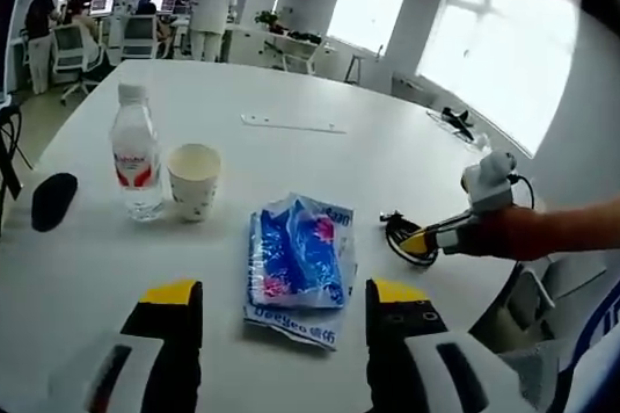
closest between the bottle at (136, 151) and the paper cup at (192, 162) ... bottle
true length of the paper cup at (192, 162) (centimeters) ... 9.8
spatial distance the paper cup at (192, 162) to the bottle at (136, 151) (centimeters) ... 8.4
